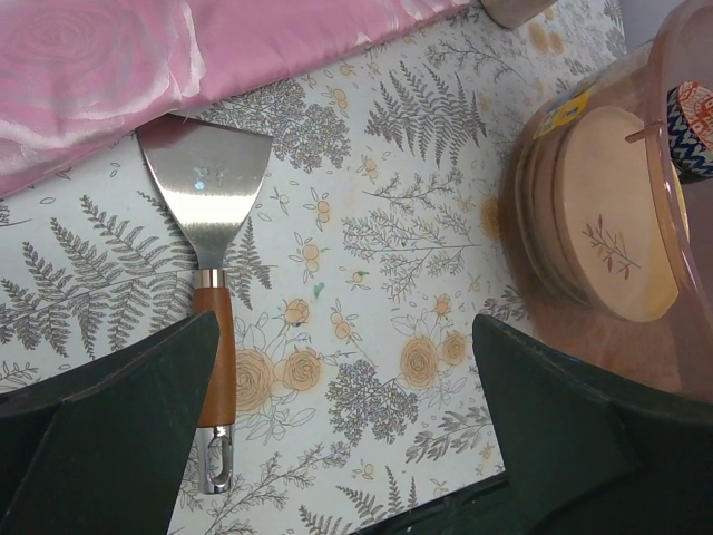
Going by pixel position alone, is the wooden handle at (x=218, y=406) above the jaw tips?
no
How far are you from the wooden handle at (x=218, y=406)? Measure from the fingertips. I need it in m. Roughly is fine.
0.13 m
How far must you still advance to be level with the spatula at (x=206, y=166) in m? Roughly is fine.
0.14 m
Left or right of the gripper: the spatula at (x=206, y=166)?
left
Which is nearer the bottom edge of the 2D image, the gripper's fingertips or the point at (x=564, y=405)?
the point at (x=564, y=405)
